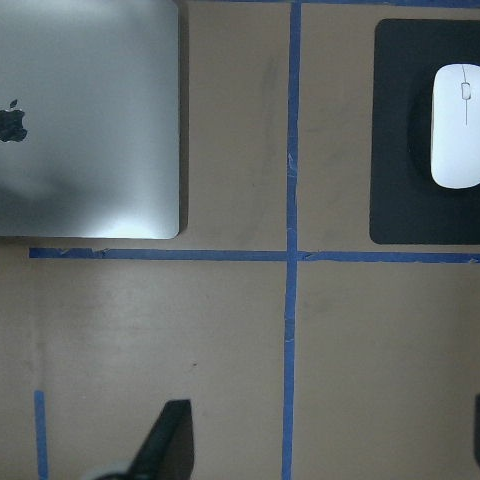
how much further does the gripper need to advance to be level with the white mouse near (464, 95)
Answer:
~0.271 m
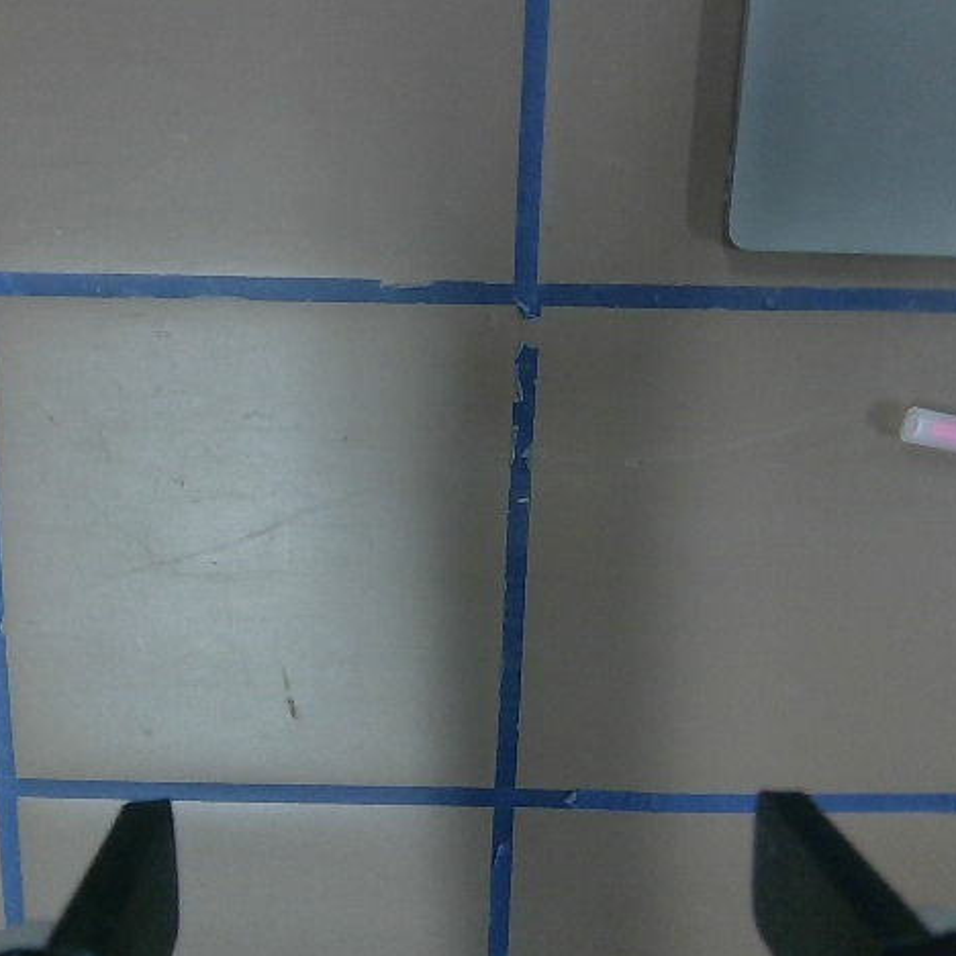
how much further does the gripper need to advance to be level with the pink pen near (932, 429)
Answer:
~0.259 m
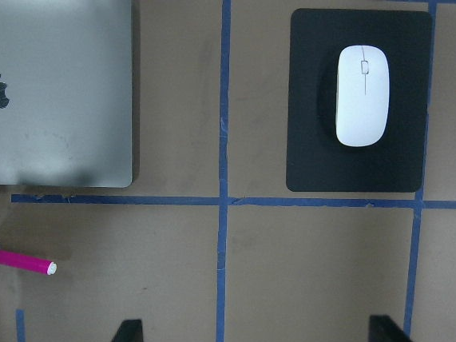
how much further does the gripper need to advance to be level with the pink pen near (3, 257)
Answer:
~0.250 m
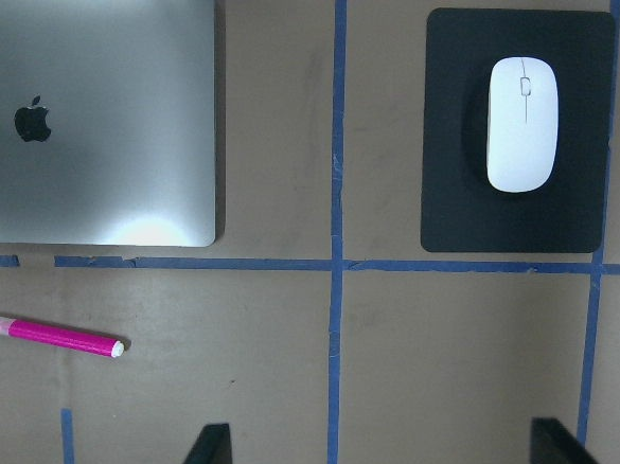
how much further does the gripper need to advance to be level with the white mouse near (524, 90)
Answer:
~0.263 m
